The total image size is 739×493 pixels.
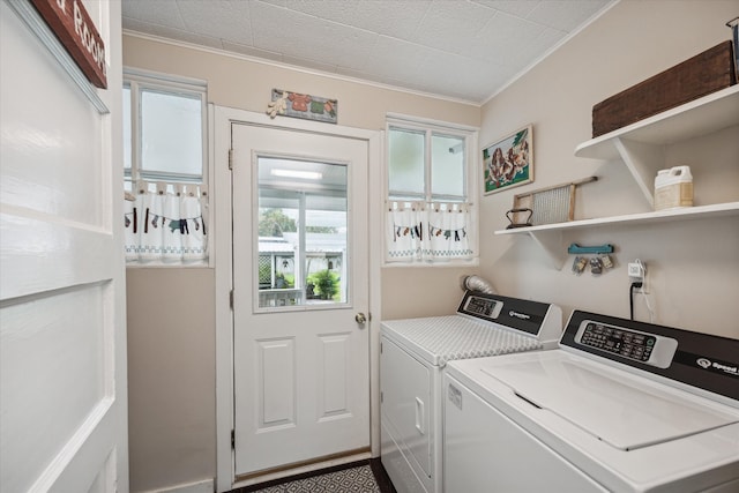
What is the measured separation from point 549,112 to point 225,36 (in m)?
1.87

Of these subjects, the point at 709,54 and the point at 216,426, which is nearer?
the point at 709,54

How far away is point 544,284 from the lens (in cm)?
174

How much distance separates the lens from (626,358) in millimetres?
1109

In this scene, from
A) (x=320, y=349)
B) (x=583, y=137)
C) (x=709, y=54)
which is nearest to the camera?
(x=709, y=54)

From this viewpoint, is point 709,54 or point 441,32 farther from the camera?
point 441,32

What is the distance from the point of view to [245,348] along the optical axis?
1.76m

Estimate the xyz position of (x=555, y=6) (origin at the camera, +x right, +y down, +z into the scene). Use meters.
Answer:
(0.89, -1.15, 1.40)

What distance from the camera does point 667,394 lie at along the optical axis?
3.09ft

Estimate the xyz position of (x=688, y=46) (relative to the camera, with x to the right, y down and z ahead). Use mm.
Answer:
(1240, -776, 1142)

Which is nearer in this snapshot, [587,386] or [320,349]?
[587,386]

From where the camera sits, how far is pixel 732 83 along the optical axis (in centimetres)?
87

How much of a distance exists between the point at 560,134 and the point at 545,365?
4.09 ft

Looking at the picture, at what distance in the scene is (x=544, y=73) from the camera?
68.7 inches

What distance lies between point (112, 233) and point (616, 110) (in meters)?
1.75

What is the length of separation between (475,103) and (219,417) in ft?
8.99

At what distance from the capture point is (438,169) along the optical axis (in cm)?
228

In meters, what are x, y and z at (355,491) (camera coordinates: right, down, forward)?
(-0.08, 1.41, 1.70)

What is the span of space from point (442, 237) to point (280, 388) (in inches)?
59.0

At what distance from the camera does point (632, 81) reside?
4.32ft

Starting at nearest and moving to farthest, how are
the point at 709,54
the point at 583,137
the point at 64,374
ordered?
1. the point at 64,374
2. the point at 709,54
3. the point at 583,137

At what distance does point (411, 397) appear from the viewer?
1.48 metres

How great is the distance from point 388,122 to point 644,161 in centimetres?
144
